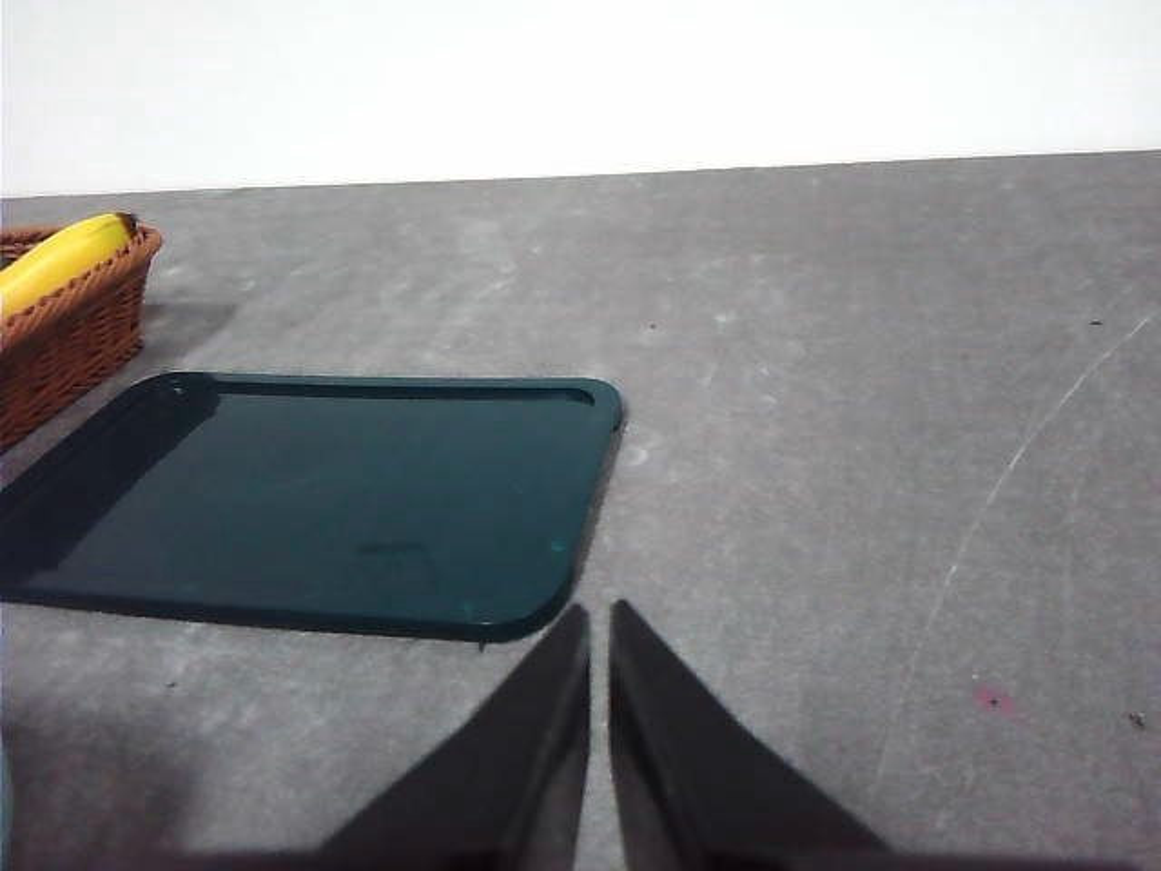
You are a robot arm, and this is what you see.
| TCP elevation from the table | 116 millimetres |
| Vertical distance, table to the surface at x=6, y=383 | 34 millimetres |
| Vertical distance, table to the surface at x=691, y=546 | 0 millimetres |
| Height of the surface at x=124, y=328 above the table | 19 millimetres |
